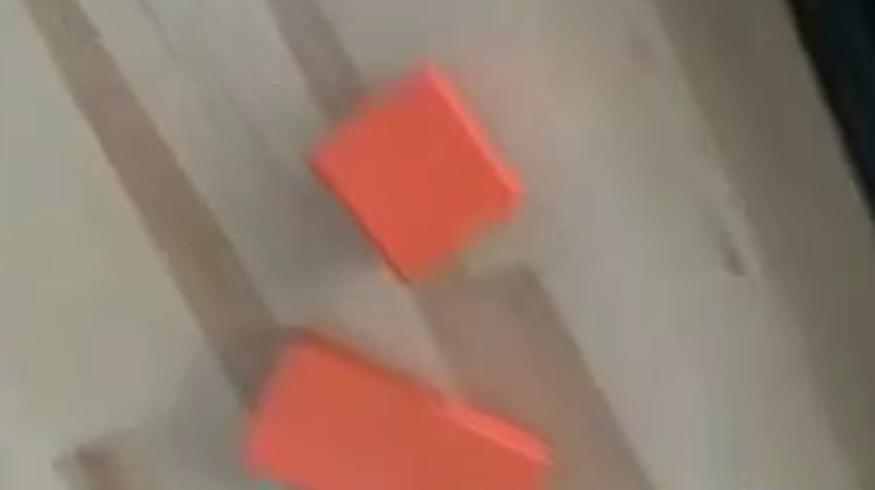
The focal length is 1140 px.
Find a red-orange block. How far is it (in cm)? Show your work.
Location: (407, 166)
Endpoints: (368, 106), (464, 239)
Apparent size = √((464 - 368)² + (239 - 106)²) = 164 px
Real size ≈ 3.0 cm
Depth = focal length × real size / apparent size = 1140 × 3.0 / 164 = 20.9 cm
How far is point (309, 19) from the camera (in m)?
0.232
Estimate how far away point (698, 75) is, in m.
0.238
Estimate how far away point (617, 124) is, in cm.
24.0
